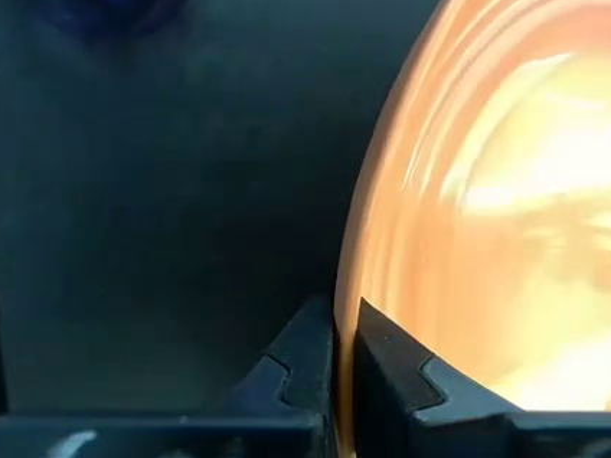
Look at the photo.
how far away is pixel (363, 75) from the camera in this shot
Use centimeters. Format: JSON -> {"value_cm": 19}
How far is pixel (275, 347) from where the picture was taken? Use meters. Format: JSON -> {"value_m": 0.08}
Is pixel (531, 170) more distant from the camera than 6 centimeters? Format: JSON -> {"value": true}
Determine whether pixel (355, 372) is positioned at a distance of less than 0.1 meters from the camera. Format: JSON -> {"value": true}
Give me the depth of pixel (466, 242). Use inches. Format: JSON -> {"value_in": 5}
